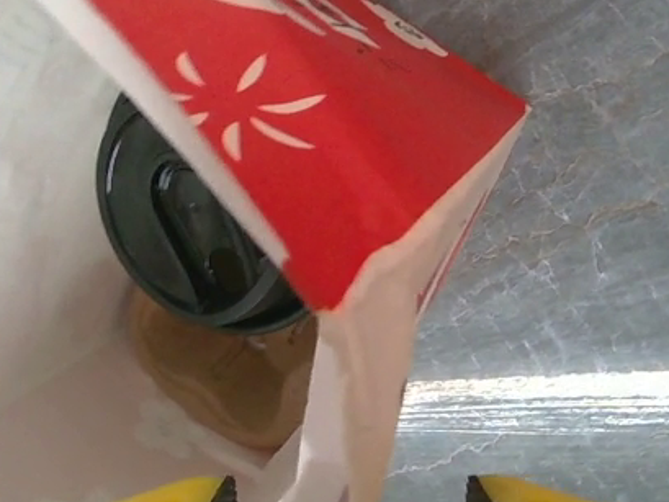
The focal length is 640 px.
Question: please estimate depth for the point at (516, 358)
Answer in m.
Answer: About 0.309 meters.

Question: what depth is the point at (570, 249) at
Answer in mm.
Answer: About 288 millimeters.

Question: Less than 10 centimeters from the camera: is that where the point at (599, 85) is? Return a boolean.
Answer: False

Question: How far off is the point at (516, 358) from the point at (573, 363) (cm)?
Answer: About 2.7 centimeters.

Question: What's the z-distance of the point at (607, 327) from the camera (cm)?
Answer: About 29.0 centimeters.

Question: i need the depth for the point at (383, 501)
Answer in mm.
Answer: About 354 millimeters.

